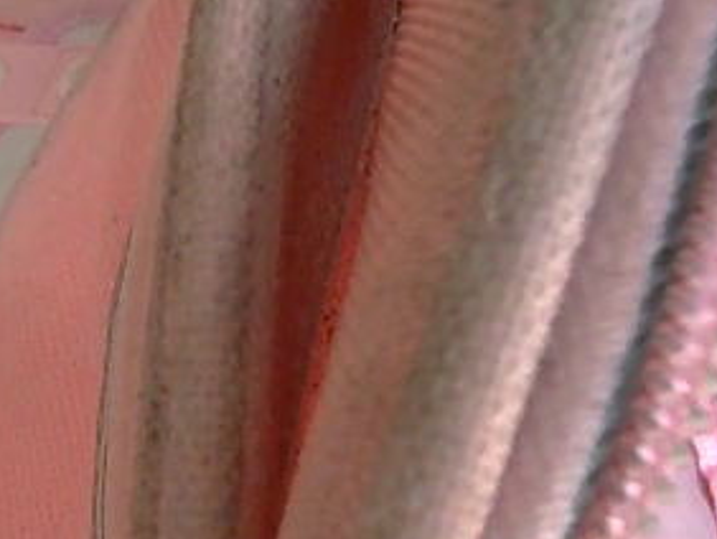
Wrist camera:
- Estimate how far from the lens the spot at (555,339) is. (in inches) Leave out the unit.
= 2.0
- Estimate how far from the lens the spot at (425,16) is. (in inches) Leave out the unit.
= 2.6
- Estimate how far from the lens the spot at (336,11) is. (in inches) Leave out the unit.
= 2.8
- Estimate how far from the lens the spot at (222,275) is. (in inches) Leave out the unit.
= 2.5
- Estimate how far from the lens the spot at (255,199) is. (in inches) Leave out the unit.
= 2.5
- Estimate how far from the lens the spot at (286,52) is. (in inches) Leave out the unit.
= 2.6
